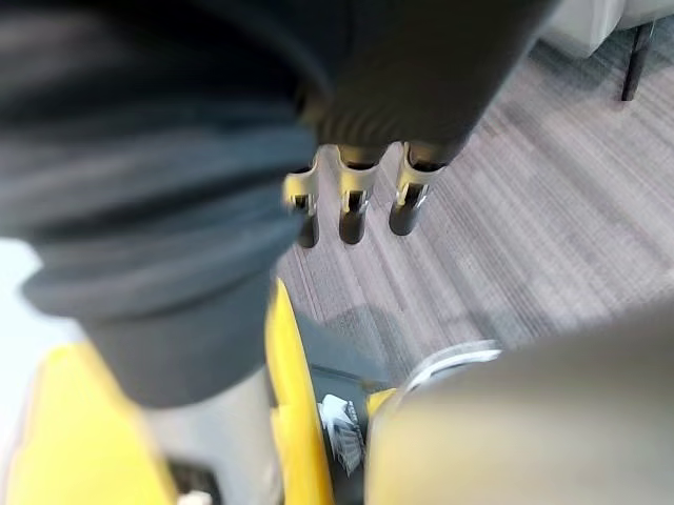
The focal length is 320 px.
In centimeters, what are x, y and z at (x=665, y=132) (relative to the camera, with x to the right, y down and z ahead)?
(55.8, -22.2, 51.6)

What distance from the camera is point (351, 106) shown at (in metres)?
0.065

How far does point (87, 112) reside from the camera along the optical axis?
1.71 inches

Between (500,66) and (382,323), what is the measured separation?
0.584 meters

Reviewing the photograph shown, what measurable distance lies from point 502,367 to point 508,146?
682mm

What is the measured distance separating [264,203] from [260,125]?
1.4 cm

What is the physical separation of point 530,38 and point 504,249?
0.577m

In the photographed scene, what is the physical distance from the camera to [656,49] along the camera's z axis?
56.2cm

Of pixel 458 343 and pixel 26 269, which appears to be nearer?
pixel 26 269

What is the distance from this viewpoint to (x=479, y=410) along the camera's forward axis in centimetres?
8.6

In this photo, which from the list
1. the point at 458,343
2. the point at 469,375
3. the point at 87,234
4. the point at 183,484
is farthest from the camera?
the point at 458,343

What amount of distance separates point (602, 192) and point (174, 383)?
0.691 metres

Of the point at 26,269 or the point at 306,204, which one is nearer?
the point at 306,204

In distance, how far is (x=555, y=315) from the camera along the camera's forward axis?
0.500 metres

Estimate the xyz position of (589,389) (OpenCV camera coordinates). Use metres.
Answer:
(0.054, 0.026, 0.066)

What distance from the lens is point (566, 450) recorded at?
0.213 feet

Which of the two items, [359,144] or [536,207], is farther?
[536,207]

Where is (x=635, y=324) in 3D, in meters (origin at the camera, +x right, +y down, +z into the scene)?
(0.064, 0.012, 0.066)

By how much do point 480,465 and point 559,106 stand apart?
2.496ft

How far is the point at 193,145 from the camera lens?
50 mm

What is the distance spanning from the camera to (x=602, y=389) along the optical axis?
0.208ft

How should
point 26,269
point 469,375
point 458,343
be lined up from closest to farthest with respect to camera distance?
point 469,375 < point 26,269 < point 458,343

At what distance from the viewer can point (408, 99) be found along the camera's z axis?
6.5 cm
